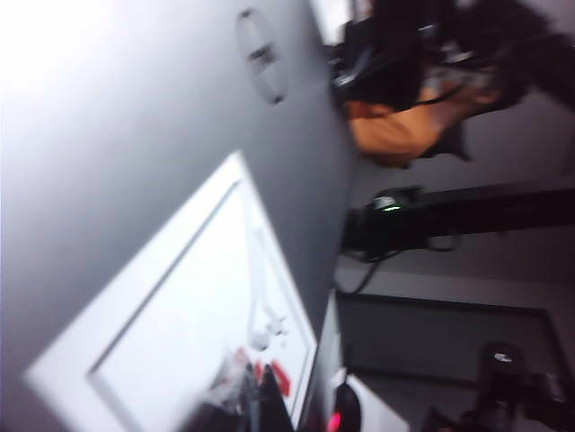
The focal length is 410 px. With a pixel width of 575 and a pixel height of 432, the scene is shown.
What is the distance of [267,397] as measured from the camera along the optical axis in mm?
85

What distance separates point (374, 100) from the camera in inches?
12.40

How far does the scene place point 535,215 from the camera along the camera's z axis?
1.567 ft

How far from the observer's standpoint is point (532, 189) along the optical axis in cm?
47.5

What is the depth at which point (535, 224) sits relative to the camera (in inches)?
19.10

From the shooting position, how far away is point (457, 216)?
1.609 feet

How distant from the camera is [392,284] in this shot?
88.12 inches

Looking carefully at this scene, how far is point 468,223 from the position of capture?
493 millimetres

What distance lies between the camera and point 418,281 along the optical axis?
7.358 ft
